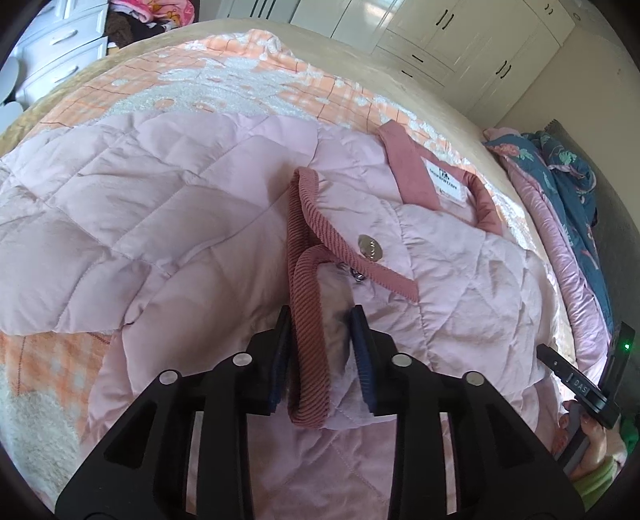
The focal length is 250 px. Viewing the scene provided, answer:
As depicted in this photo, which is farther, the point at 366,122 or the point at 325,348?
the point at 366,122

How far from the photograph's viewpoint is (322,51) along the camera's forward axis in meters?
0.61

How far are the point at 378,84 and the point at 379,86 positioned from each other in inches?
0.81

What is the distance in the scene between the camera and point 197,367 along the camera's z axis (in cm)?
8.8

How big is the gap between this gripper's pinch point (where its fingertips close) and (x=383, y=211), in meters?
0.08

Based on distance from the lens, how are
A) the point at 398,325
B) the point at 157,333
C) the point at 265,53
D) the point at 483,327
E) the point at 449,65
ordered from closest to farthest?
the point at 157,333, the point at 398,325, the point at 483,327, the point at 265,53, the point at 449,65

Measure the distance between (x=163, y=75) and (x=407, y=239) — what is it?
36.6 cm

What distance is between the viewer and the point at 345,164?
209 millimetres

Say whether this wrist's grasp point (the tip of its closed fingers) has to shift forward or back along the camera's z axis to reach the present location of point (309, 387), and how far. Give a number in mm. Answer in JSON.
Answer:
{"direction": "back", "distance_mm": 48}

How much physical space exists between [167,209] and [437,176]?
318 millimetres

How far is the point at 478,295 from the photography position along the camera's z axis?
152mm

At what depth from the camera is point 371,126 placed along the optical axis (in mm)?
347

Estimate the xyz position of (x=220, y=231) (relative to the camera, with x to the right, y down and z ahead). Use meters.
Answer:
(-0.052, -0.012, 0.121)

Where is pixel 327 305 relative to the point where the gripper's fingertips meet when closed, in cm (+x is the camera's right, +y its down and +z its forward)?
(0.3, -1.2, -2.2)

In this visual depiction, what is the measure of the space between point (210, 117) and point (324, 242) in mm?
146

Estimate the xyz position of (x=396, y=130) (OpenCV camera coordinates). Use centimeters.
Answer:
(9.7, -15.8, 27.5)

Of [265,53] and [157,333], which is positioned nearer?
[157,333]

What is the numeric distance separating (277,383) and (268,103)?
312 millimetres

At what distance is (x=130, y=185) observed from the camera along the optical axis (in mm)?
102

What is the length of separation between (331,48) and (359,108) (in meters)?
0.65

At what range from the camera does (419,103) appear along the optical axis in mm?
708

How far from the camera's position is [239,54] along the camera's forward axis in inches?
12.47

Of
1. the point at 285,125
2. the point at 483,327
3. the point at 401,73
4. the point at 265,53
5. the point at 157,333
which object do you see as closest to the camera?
the point at 157,333

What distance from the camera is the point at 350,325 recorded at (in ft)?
0.35

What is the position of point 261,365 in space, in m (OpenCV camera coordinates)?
(-0.019, 0.036, 0.073)

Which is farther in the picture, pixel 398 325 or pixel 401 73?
pixel 401 73

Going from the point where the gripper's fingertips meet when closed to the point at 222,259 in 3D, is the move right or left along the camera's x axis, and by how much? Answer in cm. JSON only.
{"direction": "left", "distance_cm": 4.8}
